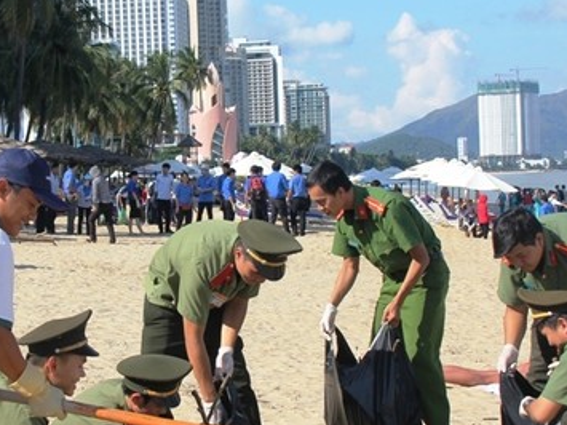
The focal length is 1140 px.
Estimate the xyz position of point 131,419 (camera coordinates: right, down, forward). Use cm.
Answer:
(-55, 75, 413)

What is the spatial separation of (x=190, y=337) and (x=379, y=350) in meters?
1.30

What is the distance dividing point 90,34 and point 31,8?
14.9m

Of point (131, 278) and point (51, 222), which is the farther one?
point (51, 222)

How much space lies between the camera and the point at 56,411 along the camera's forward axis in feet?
12.6

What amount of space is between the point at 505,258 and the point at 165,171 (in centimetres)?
2111

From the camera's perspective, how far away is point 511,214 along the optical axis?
5.63 meters

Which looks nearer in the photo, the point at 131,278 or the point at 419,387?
the point at 419,387

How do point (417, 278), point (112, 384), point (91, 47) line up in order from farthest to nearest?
point (91, 47), point (417, 278), point (112, 384)

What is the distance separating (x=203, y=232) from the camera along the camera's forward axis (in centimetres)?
522

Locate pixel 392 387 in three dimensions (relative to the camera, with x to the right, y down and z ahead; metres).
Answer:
(0.55, 0.89, 5.88)

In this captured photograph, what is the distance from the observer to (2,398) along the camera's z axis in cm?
383

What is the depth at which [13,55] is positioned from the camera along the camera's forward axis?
4689 cm

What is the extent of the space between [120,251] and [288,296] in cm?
666

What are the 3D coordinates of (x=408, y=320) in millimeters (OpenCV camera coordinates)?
(647, 565, 6087)

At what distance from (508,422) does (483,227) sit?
2485cm

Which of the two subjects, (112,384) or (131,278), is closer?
(112,384)

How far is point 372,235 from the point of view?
6.04 metres

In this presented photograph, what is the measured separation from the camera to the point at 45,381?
147 inches

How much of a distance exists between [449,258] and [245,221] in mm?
17758

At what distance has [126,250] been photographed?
2074 centimetres

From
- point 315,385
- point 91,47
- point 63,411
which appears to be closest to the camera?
point 63,411

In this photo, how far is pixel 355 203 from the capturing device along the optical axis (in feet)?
19.7
